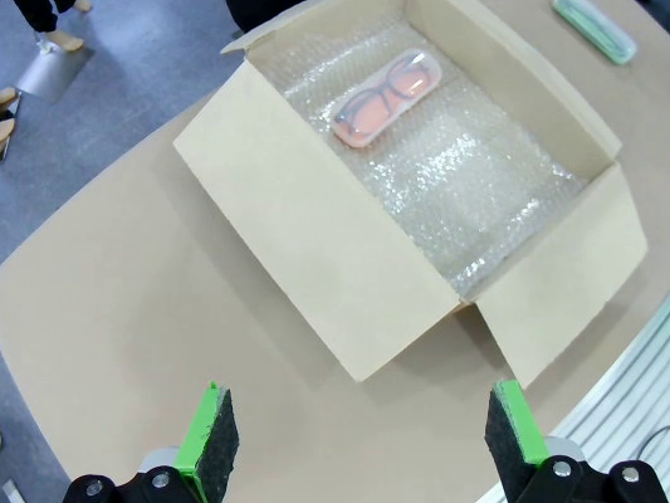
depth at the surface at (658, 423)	59.3 centimetres.
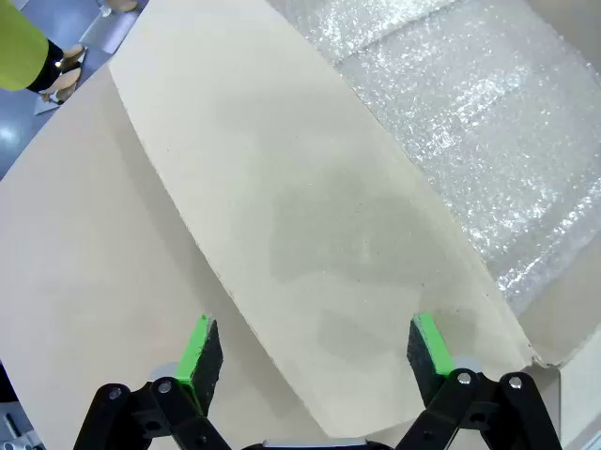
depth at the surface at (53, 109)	142.3 centimetres.
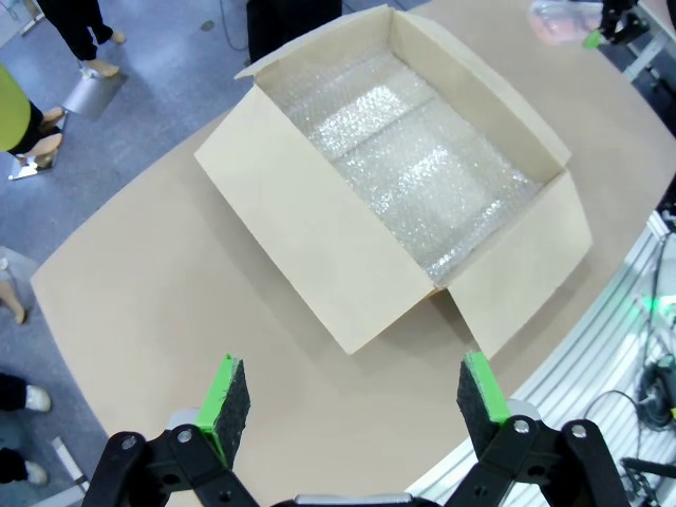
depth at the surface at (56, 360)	132.5 centimetres.
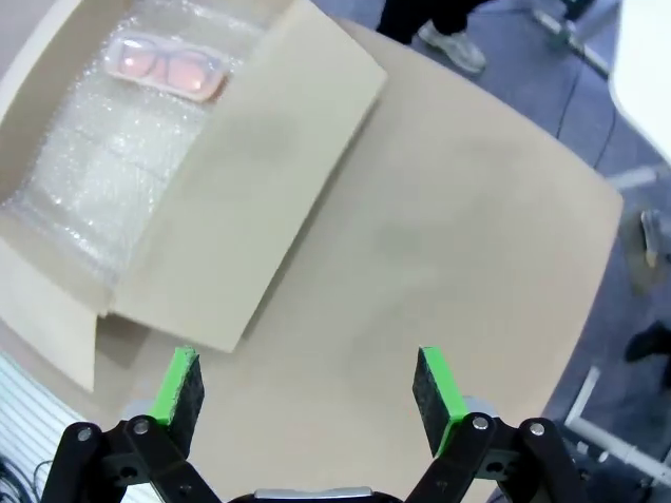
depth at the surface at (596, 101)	136.9 centimetres.
